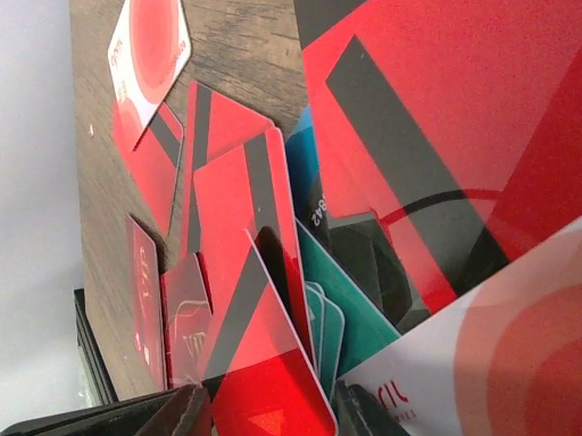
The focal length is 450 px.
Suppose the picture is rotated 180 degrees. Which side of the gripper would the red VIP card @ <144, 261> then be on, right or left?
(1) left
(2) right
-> 2
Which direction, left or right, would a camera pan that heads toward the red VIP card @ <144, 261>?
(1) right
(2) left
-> 2
